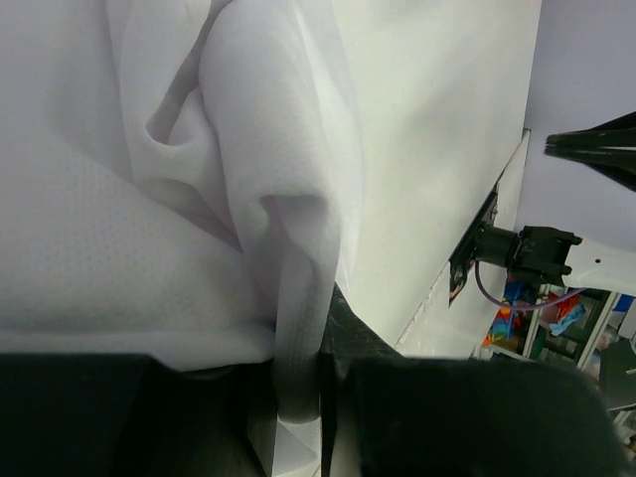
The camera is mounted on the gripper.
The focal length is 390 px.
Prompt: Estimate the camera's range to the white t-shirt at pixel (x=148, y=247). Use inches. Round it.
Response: 5 inches

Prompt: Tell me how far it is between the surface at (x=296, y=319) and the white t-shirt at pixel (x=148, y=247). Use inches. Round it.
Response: 3 inches

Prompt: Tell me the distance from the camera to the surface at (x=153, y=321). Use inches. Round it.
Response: 5 inches

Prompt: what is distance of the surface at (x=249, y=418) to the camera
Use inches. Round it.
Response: 3 inches

